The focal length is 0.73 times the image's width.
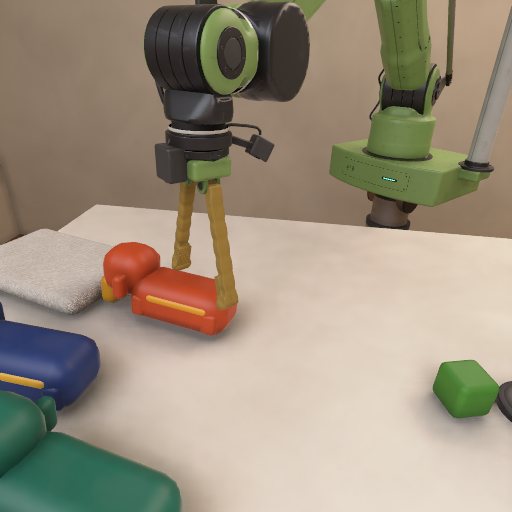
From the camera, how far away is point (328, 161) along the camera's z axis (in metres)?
2.009

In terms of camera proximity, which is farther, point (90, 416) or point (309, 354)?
point (309, 354)

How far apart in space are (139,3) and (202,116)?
1828 mm

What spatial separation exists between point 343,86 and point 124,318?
1.685 meters

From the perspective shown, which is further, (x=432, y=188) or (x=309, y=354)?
(x=432, y=188)

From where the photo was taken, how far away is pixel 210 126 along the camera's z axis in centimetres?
37.7

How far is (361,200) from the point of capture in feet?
6.838

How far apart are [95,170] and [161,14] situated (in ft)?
6.688

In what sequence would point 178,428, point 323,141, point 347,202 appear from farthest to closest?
point 347,202 → point 323,141 → point 178,428

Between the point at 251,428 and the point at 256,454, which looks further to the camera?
the point at 251,428

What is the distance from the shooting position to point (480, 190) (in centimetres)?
198.7

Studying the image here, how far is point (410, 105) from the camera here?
1037 millimetres

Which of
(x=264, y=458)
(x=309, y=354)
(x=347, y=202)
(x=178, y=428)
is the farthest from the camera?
(x=347, y=202)

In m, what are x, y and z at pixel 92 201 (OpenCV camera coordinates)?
(-0.976, -0.325, 2.277)

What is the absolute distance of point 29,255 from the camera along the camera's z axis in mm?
657

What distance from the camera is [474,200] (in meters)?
2.014

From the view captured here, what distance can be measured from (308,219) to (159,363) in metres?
1.772

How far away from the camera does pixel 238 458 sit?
374 mm

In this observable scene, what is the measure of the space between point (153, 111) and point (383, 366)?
6.187 ft

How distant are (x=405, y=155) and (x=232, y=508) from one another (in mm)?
998

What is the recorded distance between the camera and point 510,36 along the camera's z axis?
0.889 m

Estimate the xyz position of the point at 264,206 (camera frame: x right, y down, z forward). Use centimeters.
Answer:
(4.8, -28.1, 216.5)

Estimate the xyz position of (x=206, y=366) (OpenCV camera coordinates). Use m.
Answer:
(-0.063, 0.140, 0.483)
